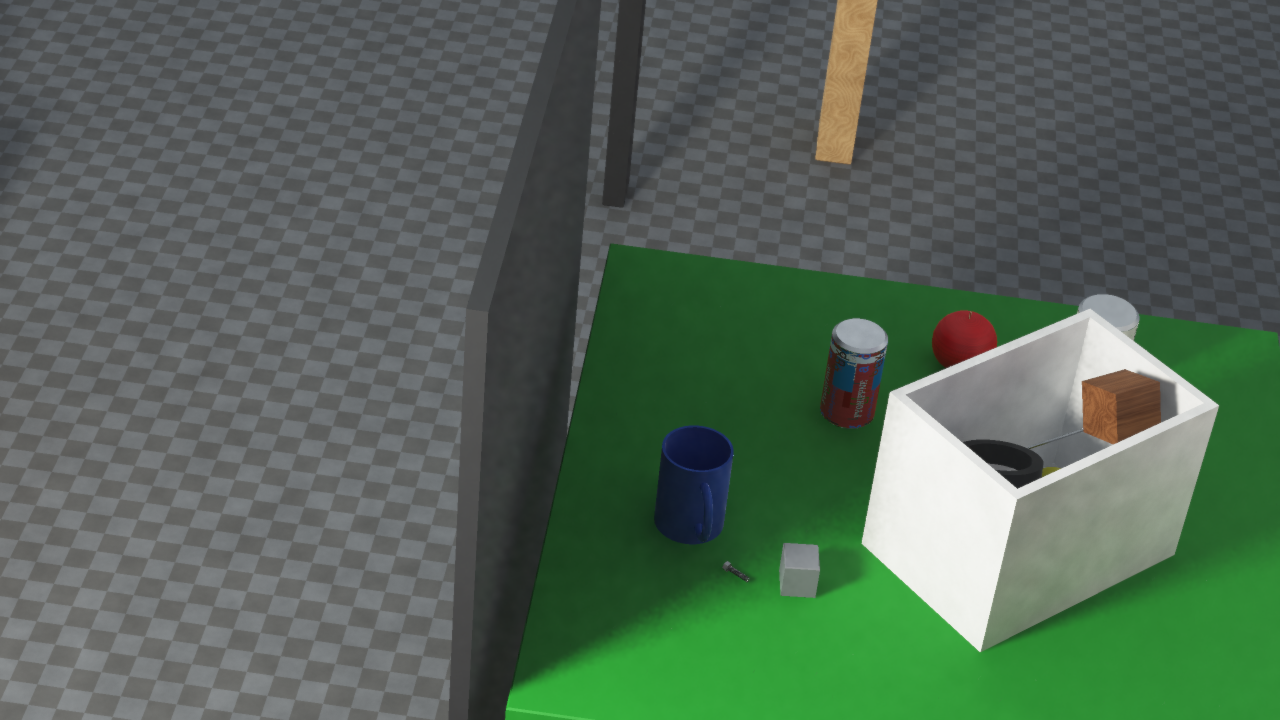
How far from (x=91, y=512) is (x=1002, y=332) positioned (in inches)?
58.11

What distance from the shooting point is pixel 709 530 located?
2.571 meters

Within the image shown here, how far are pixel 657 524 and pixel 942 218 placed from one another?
1.941 metres

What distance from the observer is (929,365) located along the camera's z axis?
9.592ft

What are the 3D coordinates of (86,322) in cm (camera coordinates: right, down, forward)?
(-93.9, -6.4, 399.2)

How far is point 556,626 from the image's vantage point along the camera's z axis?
2.512m

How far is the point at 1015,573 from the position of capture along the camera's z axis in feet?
8.143

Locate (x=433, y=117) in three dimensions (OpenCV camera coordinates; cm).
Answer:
(-40.2, -47.2, 458.3)

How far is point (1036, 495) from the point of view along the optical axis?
95.15 inches

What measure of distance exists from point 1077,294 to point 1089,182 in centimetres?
38.4

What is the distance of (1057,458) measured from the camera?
109.50 inches

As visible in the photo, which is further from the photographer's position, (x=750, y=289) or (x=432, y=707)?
(x=432, y=707)

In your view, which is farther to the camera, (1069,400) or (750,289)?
(750,289)

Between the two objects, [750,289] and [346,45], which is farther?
[346,45]

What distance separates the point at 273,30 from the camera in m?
4.791

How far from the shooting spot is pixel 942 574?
8.349 feet

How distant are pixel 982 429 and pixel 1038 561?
208 mm
